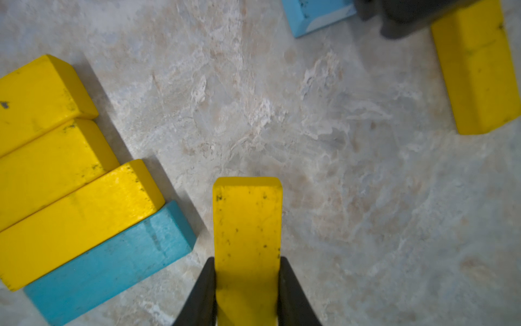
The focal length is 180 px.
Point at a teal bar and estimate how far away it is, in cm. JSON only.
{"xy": [113, 263], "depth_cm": 10.4}
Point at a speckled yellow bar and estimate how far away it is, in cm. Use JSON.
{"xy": [248, 220], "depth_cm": 7.5}
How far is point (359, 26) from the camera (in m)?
0.117
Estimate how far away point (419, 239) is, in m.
0.138
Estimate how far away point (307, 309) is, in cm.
6.2
